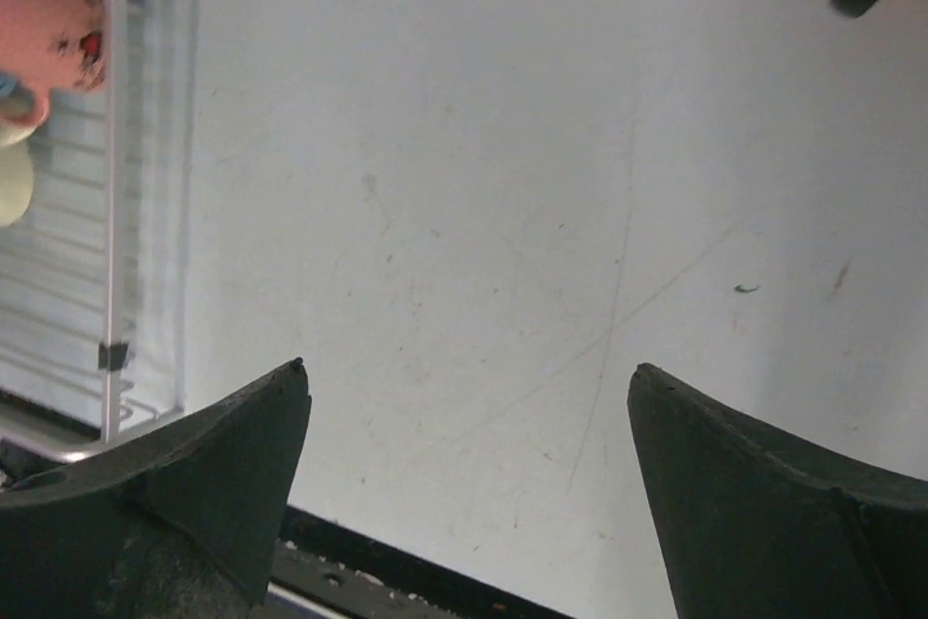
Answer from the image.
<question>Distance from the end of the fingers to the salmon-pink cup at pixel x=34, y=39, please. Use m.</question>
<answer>About 0.345 m.</answer>
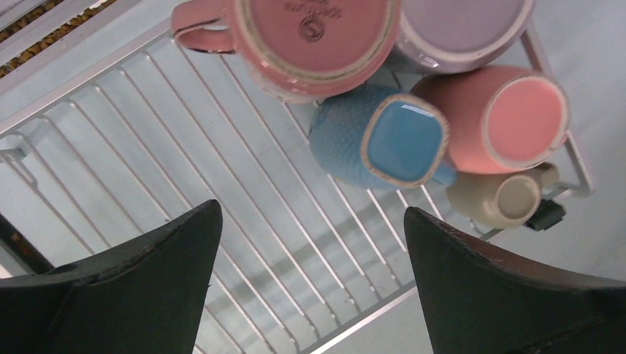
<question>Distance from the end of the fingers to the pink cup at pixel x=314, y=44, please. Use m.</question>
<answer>About 0.082 m.</answer>
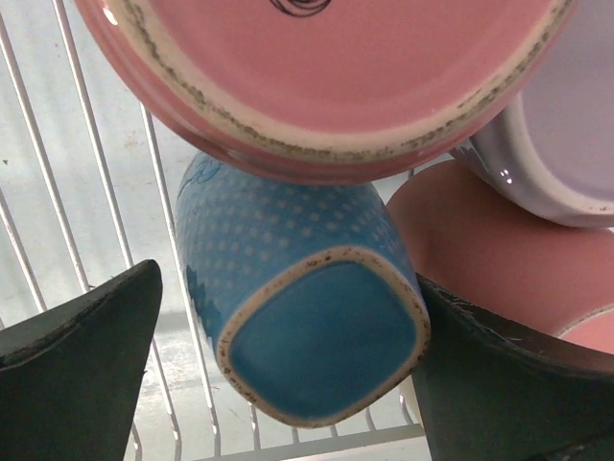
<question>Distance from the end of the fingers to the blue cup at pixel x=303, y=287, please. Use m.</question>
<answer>About 0.061 m.</answer>
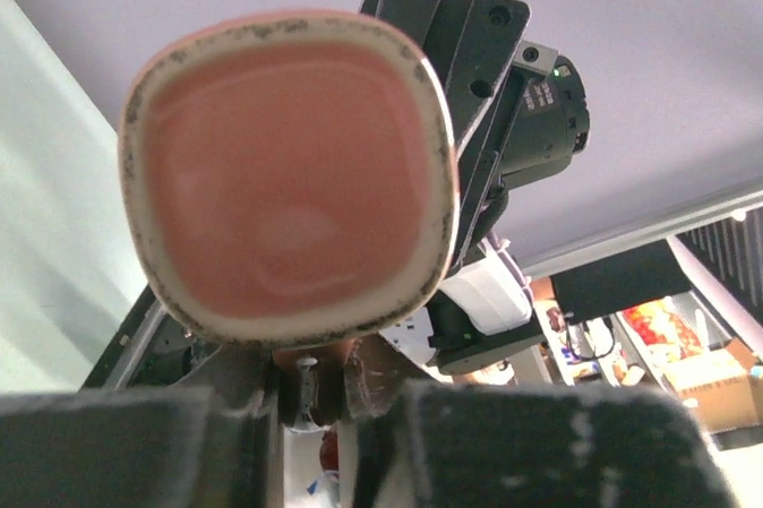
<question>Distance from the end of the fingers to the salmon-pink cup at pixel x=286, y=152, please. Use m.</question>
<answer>About 0.078 m.</answer>
